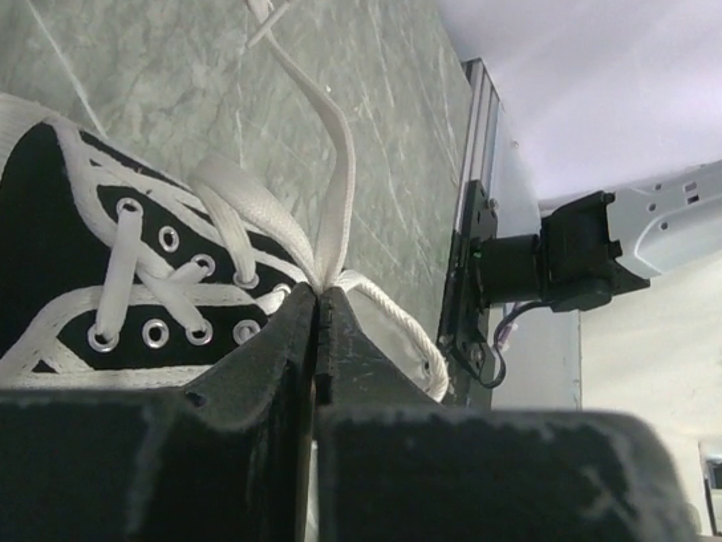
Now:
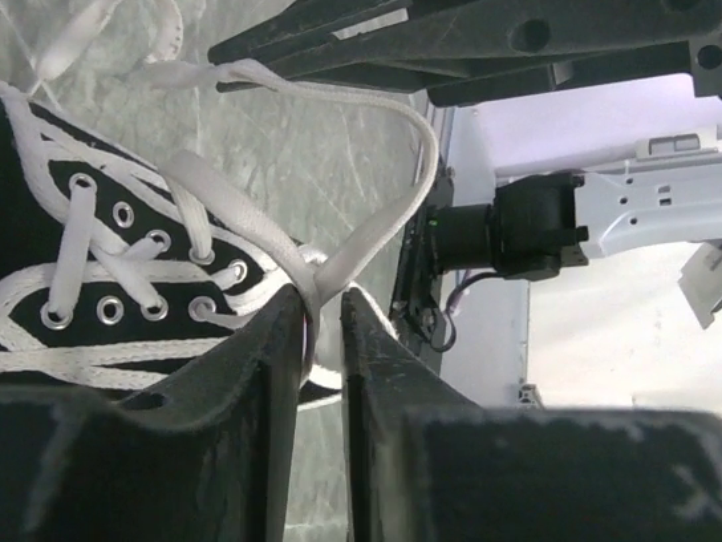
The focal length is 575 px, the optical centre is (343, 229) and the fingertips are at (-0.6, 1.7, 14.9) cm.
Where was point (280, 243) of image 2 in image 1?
[302, 247]
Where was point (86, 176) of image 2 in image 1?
[133, 200]
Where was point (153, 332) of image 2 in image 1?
[198, 357]
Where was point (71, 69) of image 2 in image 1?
[118, 103]
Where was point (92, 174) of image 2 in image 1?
[138, 199]
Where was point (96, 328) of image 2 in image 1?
[141, 351]
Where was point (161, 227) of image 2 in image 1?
[205, 252]
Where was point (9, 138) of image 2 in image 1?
[61, 164]
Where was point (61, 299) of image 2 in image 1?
[108, 321]
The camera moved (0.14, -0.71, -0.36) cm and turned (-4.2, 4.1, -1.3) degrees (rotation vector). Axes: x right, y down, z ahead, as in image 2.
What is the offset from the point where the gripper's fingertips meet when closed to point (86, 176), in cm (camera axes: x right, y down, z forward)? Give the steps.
Same point in image 1: (133, 200)
Lens distortion: small
With the camera's turn undone = (133, 200) rotated by (4.2, -4.1, 1.3) degrees = (85, 151)
Parallax in y = 151 - 176 = -25 px
Pixels from centre = 151 - 229 = -78 px
Depth = (focal length * move down - pixels from centre * move ahead) / parallax = (575 * (-0.71) - (-78) * (-0.36)) / (-25) = (-408.25 - 28.08) / (-25) = -436.33 / (-25) = 17.5 cm
Right of the camera = (x - centre x) * depth / focal length = (86 - 343) * 17.5 / 575 = -7.8 cm
Down from the camera = (y - centre y) * depth / focal length = (176 - 229) * 17.5 / 575 = -1.6 cm
From the fingertips = (right, down, depth) - fingertips = (-7.8, -1.6, 17.5) - (-0.6, 1.7, 14.9) = (-7.2, -3.3, 2.6) cm
Would closing now pinch that exact spot? no
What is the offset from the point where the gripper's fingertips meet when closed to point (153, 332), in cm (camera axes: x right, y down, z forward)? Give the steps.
Same point in image 1: (198, 357)
Lens distortion: small
With the camera's turn undone = (198, 357) rotated by (4.2, -4.1, 1.3) degrees = (153, 312)
Parallax in y = 312 - 332 = -20 px
Pixels from centre = 312 - 229 = 83 px
Depth = (focal length * move down - pixels from centre * move ahead) / parallax = (575 * (-0.71) - 83 * (-0.36)) / (-20) = (-408.25 - (-29.88)) / (-20) = -378.37 / (-20) = 18.9 cm
Right of the camera = (x - centre x) * depth / focal length = (153 - 343) * 18.9 / 575 = -6.2 cm
Down from the camera = (y - centre y) * depth / focal length = (332 - 229) * 18.9 / 575 = 3.4 cm
From the fingertips = (right, down, depth) - fingertips = (-6.2, 3.4, 18.9) - (-0.6, 1.7, 14.9) = (-5.6, 1.7, 4.0) cm
Would closing now pinch that exact spot? no
